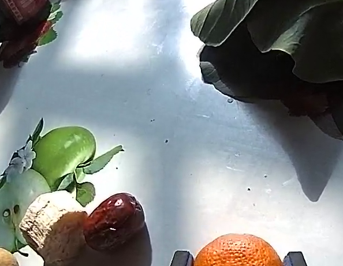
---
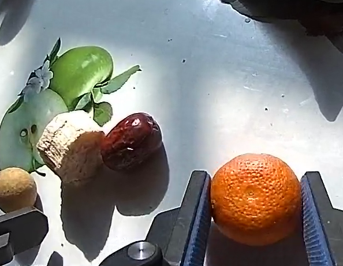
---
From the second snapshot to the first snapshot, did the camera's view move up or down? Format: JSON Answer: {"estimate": "up"}
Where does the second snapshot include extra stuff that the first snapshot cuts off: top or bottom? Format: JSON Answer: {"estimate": "bottom"}
